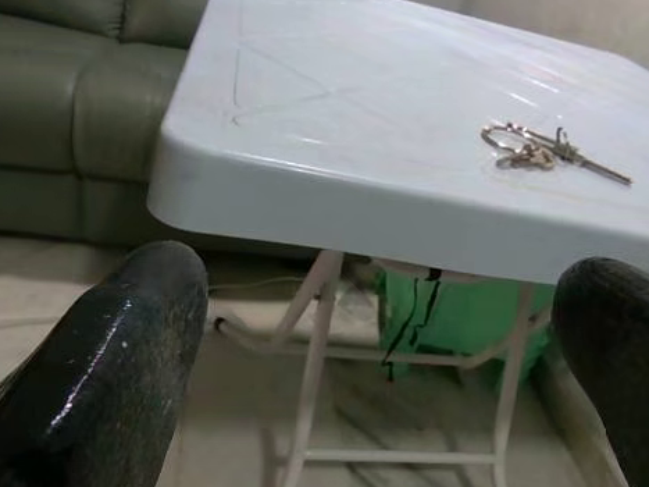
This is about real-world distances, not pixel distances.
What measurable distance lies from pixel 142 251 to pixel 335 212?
0.604 ft

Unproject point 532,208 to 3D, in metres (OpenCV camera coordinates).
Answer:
(0.112, -0.019, 0.295)

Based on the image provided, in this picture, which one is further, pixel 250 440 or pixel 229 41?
pixel 250 440

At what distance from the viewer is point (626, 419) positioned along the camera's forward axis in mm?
80

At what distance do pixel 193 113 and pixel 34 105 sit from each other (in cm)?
86.3

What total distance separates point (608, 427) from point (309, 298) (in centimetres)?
71.5

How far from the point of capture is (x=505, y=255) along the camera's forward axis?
0.293 metres

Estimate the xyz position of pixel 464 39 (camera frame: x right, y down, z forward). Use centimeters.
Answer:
(18.7, -27.0, 72.5)

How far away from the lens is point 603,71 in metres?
0.792

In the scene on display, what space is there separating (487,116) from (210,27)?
23.6 centimetres

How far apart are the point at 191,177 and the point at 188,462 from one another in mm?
796

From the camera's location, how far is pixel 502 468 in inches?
35.24

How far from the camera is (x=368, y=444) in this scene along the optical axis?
1.031 meters

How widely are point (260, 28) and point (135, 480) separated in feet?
1.589

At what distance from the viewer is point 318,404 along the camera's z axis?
1082mm

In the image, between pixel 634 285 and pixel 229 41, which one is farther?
pixel 229 41

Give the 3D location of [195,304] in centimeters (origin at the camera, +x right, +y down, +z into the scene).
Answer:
(-2.1, 1.0, 9.4)

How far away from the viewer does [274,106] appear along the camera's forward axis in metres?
0.329

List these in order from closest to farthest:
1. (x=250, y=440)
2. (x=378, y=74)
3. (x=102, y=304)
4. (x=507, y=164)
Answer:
(x=102, y=304) → (x=507, y=164) → (x=378, y=74) → (x=250, y=440)

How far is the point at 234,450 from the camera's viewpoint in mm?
967

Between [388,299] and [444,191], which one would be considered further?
[388,299]

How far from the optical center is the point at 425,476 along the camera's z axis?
1.008 metres

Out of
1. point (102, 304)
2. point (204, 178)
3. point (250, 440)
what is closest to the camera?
point (102, 304)
